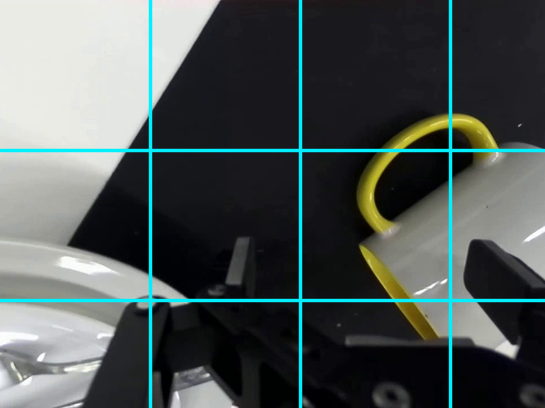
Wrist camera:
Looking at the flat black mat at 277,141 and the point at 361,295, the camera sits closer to the flat black mat at 277,141.
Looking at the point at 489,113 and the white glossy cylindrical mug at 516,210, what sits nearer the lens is the white glossy cylindrical mug at 516,210.
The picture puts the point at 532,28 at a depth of 20 cm.
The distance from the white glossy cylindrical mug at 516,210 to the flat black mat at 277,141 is 11 cm.
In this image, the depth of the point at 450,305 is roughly 17 cm.
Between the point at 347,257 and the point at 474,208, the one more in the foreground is the point at 474,208.
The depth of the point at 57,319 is 17 cm.
